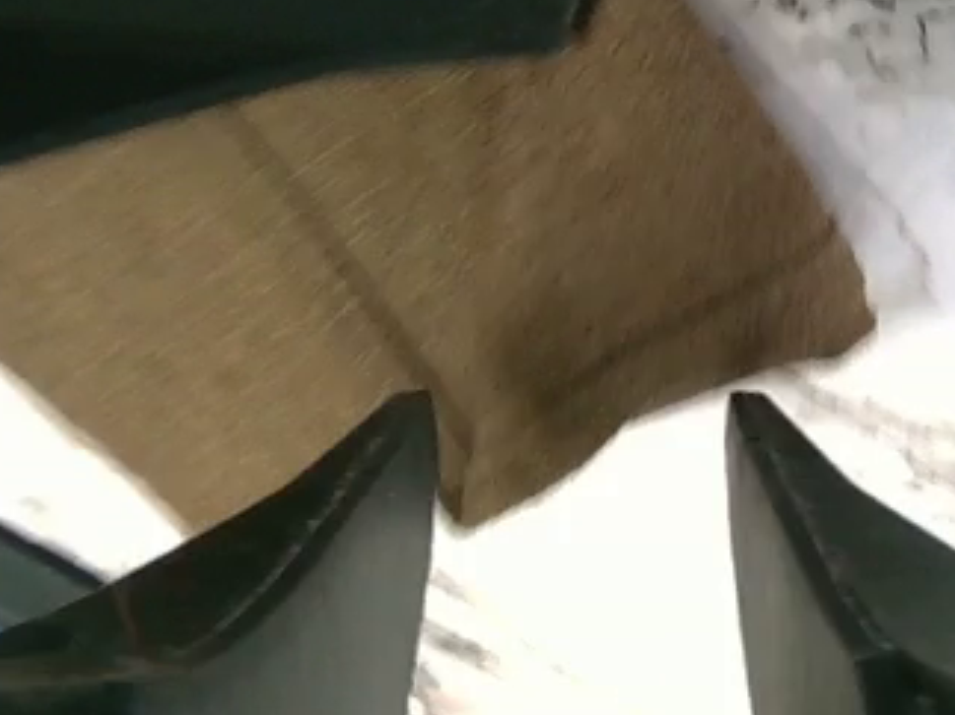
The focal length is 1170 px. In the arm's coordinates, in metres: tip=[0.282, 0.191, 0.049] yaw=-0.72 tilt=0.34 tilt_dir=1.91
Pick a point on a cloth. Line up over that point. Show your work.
Cloth: at (575, 243)
Going straight down, the gripper lands at: (612, 341)
Offset right in the image ≈ -0.006 m
Offset up in the image ≈ 0.013 m
Image right, in the arm's axes = (cos(yaw), sin(yaw)) = (cos(-0.72), sin(-0.72)) = (0.752, -0.659)
Image up, in the arm's axes = (-sin(yaw), cos(yaw)) = (0.659, 0.752)
Move = offset right · image right + offset up · image up = -0.006 · (0.752, -0.659) + 0.013 · (0.659, 0.752) = (0.004, 0.014) m
New position = tip + move = (0.282, 0.191) + (0.004, 0.014) = (0.286, 0.205) m
Distance to move = √(0.004² + 0.014²) = 0.015 m
Already lined up (within 0.02 m)? 0.015 < 0.02, so yes
